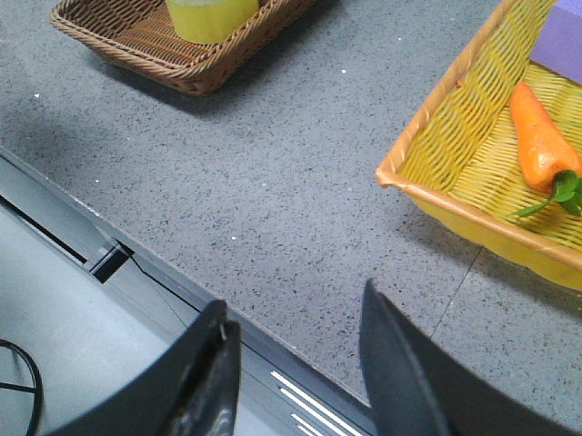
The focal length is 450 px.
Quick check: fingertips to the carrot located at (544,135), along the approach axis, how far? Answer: 25.3 cm
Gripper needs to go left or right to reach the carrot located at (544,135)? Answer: right
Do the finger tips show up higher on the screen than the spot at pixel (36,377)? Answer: yes
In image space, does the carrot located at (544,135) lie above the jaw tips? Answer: yes
